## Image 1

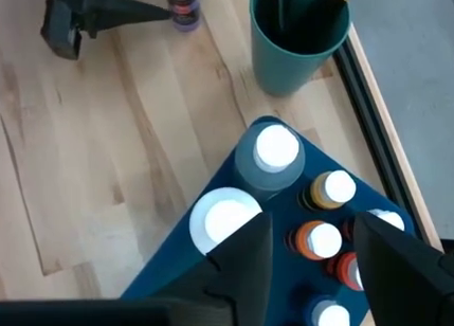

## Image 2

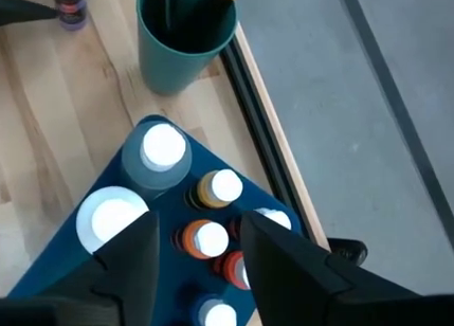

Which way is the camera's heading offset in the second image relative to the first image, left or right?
right
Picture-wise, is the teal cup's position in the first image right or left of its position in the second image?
right
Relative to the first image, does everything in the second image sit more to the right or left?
left
